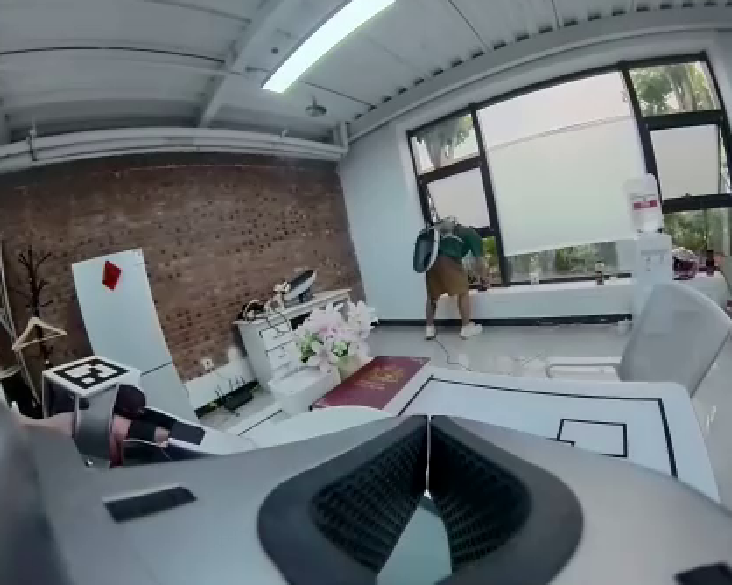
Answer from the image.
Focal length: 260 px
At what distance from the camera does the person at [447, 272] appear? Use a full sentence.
From the viewpoint of this photo, the person at [447, 272] is 2.61 meters away.
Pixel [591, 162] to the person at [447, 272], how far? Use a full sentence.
Measured in 3D, the distance from pixel [591, 162] to the person at [447, 272] is 1.89 meters.
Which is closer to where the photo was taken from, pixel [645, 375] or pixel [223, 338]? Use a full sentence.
From the camera's viewpoint, the closer of pixel [645, 375] and pixel [223, 338] is pixel [645, 375].
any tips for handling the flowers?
Grip gently, low down, and avoid crushing the petals.
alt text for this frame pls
Wide-angle view past a gripper of a person bending near a window, with pink and white flowers and a dark red booklet in front.
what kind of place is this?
It's an indoor office-like room with a brick wall and big windows.
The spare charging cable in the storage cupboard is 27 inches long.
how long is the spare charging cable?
27 inches
